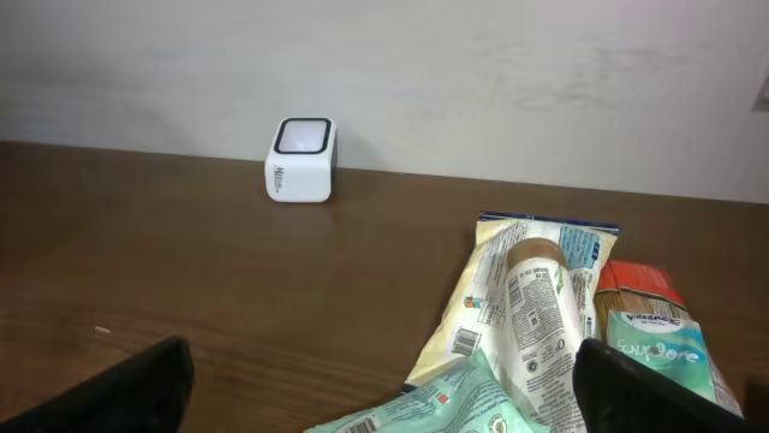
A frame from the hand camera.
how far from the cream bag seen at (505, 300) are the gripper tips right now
roughly 227 millimeters
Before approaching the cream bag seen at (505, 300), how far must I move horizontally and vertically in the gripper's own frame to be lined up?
94 millimeters to the right; 112 millimeters down
